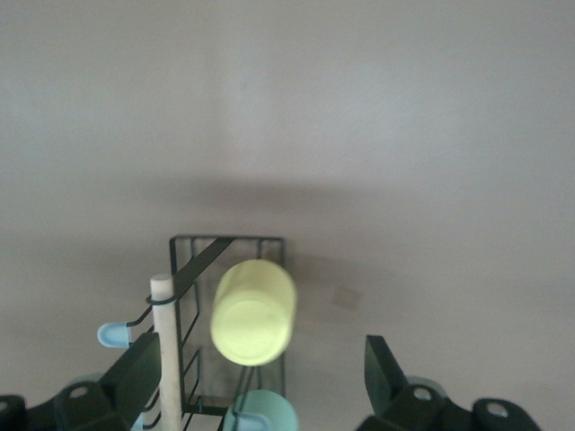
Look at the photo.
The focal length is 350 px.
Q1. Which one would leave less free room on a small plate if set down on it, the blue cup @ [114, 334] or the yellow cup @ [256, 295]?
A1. the yellow cup

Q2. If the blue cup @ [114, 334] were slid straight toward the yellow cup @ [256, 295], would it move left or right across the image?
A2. right

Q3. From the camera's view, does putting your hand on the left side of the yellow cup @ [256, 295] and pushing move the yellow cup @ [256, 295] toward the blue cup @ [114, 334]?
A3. no

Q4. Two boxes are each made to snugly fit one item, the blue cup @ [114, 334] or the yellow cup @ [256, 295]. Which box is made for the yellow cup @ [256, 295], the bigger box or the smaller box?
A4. the bigger box

